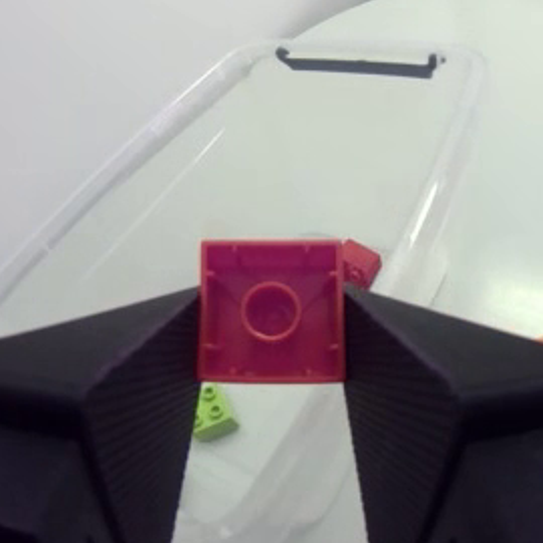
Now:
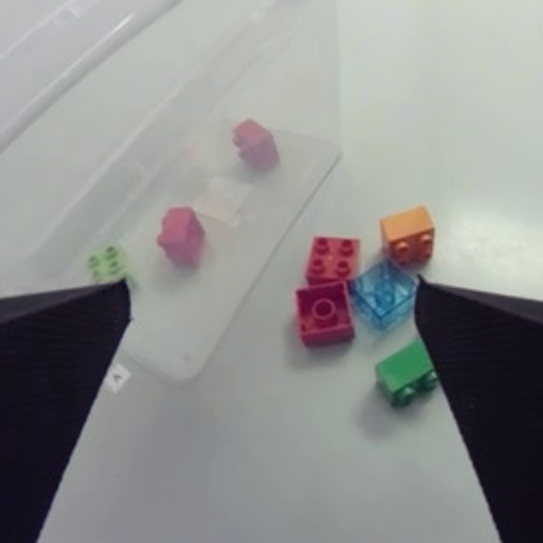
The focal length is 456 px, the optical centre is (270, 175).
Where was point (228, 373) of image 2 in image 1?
[355, 514]
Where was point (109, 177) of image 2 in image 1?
[327, 415]
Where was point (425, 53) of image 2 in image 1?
[507, 149]
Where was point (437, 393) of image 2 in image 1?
out of view
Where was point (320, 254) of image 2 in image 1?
hidden
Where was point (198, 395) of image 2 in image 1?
[324, 538]
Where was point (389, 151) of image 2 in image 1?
[491, 266]
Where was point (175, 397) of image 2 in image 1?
[300, 541]
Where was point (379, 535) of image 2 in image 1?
out of view
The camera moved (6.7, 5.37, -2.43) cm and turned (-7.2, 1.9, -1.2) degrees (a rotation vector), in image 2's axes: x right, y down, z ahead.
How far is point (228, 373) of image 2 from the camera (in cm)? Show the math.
Match in image 1: (355, 514)
Lens distortion: too large to triangulate
Depth ≈ 26.9 cm
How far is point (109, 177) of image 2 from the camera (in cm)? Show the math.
Match in image 1: (327, 415)
Lens distortion: too large to triangulate
Depth ≈ 15.1 cm
